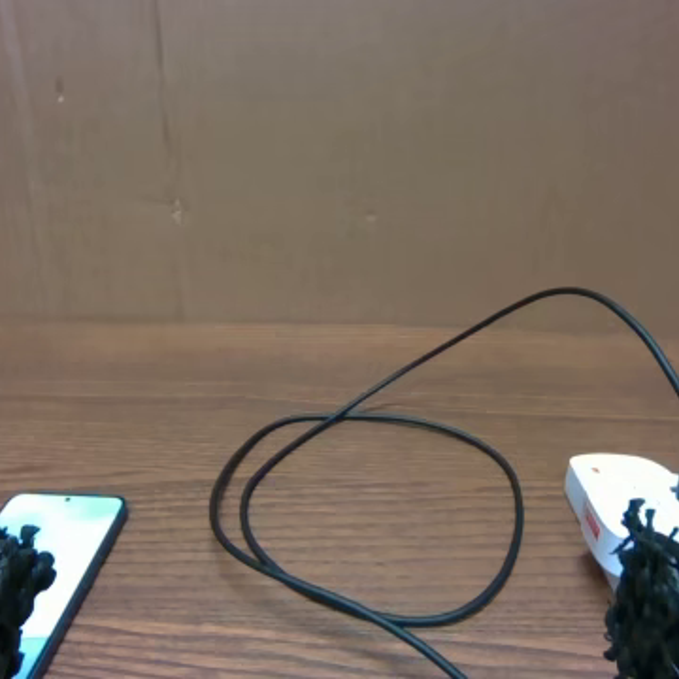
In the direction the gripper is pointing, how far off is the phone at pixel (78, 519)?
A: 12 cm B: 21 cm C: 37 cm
B

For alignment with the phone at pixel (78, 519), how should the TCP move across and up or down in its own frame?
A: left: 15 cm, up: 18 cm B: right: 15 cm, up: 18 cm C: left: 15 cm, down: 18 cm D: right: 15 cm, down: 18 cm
C

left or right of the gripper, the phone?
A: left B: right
A

